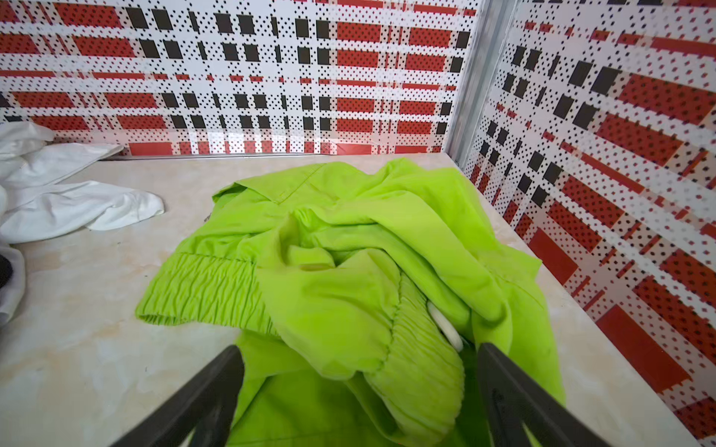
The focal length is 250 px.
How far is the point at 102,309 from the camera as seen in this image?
0.21 m

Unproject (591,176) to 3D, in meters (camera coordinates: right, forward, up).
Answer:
(0.252, 0.276, 0.043)

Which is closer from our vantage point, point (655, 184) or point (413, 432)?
point (413, 432)

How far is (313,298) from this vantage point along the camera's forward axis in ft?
0.37

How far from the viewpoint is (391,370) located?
110 millimetres

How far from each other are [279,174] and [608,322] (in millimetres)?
389

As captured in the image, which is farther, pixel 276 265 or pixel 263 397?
pixel 263 397

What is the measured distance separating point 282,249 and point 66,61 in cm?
47.1

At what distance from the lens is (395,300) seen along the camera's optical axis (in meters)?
0.13

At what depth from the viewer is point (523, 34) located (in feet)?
1.16

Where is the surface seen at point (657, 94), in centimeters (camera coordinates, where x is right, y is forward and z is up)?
(25.7, 21.8, 10.1)

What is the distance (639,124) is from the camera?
231 millimetres

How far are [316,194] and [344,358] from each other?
0.18 m

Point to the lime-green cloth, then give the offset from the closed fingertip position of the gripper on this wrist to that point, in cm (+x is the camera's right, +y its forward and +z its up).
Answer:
(349, 239), offset (-0.8, 7.5, 3.7)

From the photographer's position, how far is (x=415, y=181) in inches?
8.44

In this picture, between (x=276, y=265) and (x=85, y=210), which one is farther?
(x=85, y=210)

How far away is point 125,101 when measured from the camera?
398 mm

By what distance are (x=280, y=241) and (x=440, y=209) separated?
0.406ft
